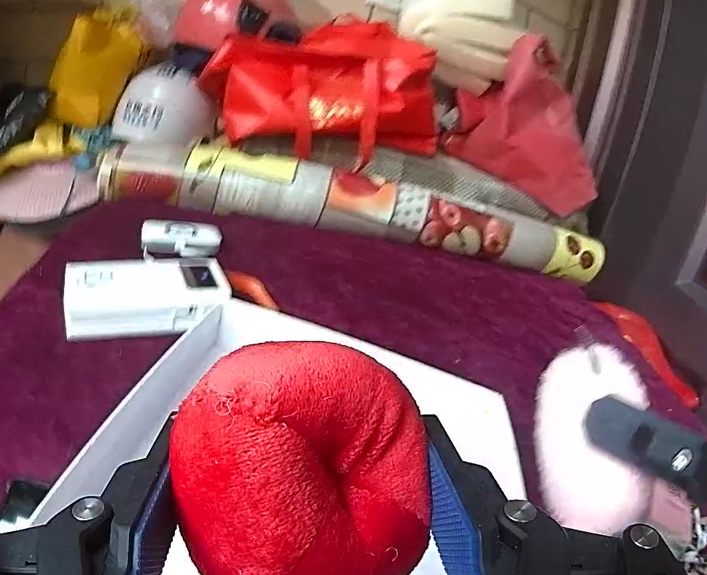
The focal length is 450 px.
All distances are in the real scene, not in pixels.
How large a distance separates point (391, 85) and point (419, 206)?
21.5 centimetres

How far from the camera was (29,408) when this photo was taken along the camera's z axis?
9.43 inches

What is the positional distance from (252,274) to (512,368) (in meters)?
0.31

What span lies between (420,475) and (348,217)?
60.2 cm

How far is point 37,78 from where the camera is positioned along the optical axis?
0.80 m

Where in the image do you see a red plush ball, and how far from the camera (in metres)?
(301, 481), 0.080 metres

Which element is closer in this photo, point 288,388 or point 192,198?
point 288,388

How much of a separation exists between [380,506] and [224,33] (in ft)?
2.74

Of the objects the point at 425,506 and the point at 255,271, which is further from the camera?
the point at 255,271

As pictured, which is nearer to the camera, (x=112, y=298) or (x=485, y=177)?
(x=112, y=298)

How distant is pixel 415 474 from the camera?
0.309 ft

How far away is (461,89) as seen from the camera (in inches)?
34.73

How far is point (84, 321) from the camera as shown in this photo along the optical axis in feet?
1.05

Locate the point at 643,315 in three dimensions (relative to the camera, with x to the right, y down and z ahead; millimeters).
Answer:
(707, 54, 923)

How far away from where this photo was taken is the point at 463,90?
2.891ft

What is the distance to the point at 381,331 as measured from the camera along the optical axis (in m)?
0.47

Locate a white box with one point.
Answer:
[141,295]

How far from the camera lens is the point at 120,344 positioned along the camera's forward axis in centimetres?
33.2

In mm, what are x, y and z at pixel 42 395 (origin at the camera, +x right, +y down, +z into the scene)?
(-217, 74, 254)
